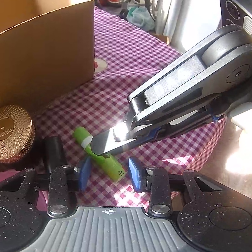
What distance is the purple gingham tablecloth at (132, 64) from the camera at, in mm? 243 millimeters or so.
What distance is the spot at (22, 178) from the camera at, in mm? 81 millimeters or so.
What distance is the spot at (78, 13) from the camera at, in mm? 125 millimeters or so.
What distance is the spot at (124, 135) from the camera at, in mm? 127 millimeters or so.
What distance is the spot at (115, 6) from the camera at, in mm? 1406 millimeters or so.
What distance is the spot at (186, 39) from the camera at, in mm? 995 millimeters or so.
